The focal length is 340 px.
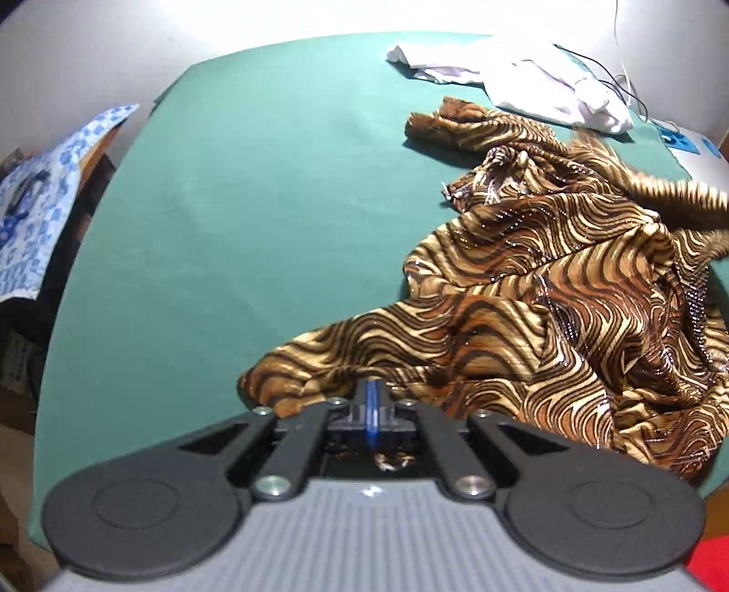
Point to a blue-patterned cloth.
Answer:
(40, 200)

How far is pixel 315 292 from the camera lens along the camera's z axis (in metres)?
0.24

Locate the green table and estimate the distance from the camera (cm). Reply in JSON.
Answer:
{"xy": [227, 204], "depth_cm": 29.2}

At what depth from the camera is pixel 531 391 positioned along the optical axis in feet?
0.51

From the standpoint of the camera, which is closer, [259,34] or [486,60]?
[486,60]

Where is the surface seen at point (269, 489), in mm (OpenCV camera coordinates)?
(-20, 39, 60)

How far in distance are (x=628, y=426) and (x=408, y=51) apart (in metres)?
0.48

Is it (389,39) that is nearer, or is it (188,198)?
(188,198)

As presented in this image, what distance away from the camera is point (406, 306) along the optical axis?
0.583ft

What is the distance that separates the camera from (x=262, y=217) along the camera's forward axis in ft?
0.92

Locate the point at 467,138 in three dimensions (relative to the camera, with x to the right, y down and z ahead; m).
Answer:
(0.095, -0.148, 0.286)

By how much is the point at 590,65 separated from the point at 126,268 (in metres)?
0.99

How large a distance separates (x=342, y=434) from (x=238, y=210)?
0.25 meters

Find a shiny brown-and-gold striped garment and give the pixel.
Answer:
[548, 283]

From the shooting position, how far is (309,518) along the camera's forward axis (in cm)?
5.3

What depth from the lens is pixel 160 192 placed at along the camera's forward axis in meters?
0.31

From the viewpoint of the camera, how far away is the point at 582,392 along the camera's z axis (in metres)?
0.15

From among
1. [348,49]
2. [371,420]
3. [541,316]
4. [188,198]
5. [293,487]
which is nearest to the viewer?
[293,487]

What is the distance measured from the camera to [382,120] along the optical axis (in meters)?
0.34

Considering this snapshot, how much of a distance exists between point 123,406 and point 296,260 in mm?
180
